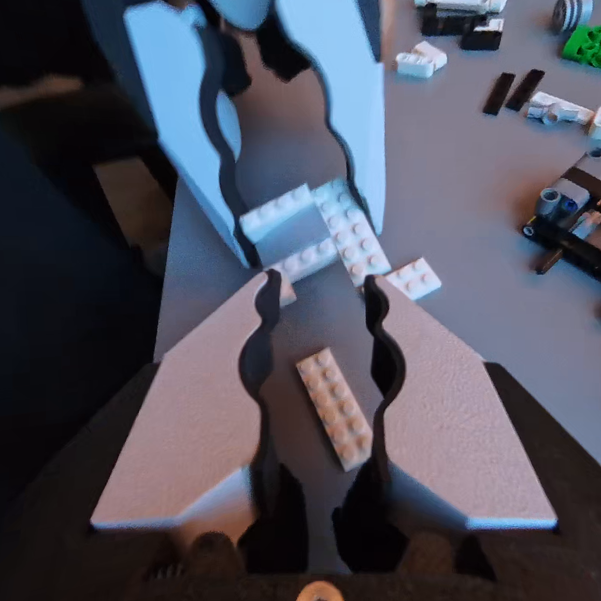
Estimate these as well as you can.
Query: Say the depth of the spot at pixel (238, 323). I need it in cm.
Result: 10.8
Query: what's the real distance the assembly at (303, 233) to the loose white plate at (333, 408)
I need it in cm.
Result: 7.3
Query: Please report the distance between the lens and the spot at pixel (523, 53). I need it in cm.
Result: 24.9
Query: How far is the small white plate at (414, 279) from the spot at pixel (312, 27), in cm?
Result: 10.4
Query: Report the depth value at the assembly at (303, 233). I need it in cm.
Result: 17.6
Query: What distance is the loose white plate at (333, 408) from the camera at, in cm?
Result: 16.6
